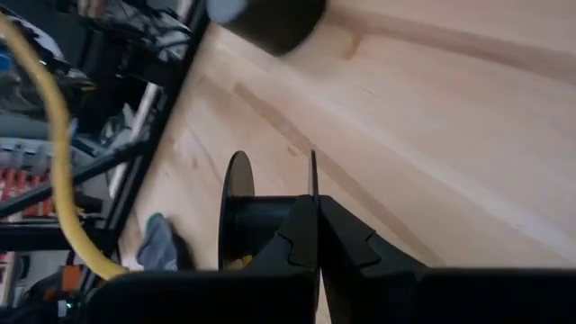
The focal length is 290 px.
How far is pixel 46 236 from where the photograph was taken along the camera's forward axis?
51.9cm

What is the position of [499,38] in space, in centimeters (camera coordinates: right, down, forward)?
(12.5, -7.1, 17.0)

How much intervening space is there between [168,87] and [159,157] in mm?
123

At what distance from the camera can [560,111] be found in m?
0.144

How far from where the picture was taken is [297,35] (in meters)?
0.288

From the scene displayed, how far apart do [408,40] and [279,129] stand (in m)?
0.140

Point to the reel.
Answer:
(236, 198)

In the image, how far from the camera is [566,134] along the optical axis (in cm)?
14.1

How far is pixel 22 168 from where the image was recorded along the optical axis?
3576mm

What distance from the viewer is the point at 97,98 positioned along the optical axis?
200.3 centimetres

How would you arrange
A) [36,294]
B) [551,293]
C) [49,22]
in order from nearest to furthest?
[551,293] < [49,22] < [36,294]

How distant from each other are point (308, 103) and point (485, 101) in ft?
0.474

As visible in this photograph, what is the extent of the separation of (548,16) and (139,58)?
0.481m

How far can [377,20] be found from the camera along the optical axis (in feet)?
0.773

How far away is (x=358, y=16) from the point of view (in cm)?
25.1

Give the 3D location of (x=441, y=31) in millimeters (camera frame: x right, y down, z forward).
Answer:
(105, -86, 196)

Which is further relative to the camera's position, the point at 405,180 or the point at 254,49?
the point at 254,49

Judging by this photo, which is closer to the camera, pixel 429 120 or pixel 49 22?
pixel 429 120
